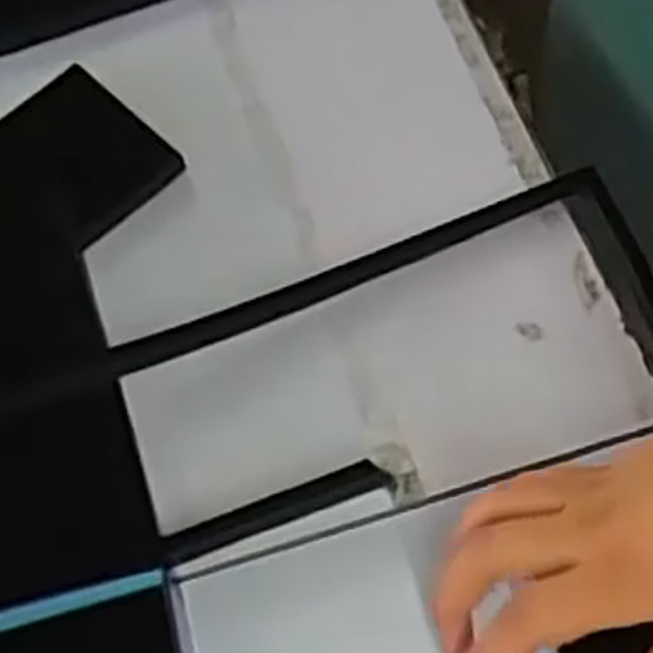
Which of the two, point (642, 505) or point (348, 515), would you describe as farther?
point (348, 515)

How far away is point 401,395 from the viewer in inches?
21.17

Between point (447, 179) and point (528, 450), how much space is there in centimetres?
15.9

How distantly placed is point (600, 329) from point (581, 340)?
0.034 feet

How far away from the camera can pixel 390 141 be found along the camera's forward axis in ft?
2.03

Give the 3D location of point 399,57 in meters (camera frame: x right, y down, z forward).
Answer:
(0.040, -0.148, 0.643)

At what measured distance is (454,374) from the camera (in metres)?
0.55

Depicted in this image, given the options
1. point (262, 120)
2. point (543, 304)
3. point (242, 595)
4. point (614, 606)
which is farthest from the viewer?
point (262, 120)

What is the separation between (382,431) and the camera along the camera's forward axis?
1.743 feet

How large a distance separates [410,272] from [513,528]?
0.548ft

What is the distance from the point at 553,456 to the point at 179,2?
13.28 inches

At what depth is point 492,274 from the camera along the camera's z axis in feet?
1.85

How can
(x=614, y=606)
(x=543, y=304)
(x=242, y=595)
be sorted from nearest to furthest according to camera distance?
(x=614, y=606) → (x=242, y=595) → (x=543, y=304)

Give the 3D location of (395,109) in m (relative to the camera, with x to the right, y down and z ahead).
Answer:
(0.037, -0.116, 0.626)

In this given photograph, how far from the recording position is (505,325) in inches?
21.84

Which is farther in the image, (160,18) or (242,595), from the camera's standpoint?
(160,18)

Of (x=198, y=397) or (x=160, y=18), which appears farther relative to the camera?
(x=160, y=18)

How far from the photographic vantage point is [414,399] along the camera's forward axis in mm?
536

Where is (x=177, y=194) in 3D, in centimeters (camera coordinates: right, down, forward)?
(-7.6, -6.8, 60.4)

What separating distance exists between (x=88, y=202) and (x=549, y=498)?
28.5 cm

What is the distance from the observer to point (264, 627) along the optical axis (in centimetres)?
48.6

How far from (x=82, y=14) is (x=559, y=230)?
0.30 meters

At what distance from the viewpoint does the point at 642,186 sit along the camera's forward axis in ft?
6.37
